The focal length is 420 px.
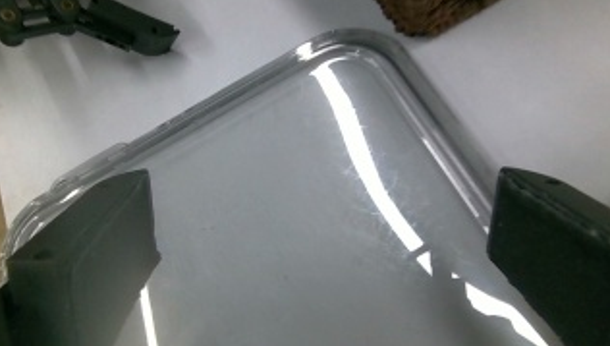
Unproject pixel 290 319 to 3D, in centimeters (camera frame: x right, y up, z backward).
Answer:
(-0.5, -5.4, -15.5)

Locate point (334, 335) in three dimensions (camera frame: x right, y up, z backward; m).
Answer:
(0.010, -0.057, -0.151)

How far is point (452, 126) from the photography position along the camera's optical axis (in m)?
0.163

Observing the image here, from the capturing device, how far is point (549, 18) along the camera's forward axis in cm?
17.0

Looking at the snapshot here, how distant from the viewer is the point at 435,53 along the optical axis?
176 mm

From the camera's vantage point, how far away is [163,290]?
169 millimetres

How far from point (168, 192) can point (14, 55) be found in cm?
13.9

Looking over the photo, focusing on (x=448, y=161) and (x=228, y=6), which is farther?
(x=228, y=6)

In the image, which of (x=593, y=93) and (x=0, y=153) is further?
(x=0, y=153)

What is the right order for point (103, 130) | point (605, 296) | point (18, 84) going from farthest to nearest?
1. point (18, 84)
2. point (103, 130)
3. point (605, 296)

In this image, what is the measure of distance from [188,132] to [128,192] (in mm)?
110

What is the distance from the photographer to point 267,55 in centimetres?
19.3

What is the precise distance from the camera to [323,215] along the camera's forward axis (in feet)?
0.541

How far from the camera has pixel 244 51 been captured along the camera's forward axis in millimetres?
196

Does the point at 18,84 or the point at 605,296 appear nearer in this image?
the point at 605,296

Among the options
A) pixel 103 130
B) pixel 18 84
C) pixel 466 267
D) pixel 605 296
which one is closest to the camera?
pixel 605 296

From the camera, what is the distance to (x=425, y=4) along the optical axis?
0.506ft

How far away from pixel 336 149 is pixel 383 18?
6.4 centimetres

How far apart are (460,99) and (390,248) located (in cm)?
6.5

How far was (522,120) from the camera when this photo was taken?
0.161 metres

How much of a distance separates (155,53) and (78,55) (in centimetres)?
5.4

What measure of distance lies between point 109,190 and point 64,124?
5.92 inches

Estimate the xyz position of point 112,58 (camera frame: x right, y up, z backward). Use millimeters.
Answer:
(-100, 59, -212)
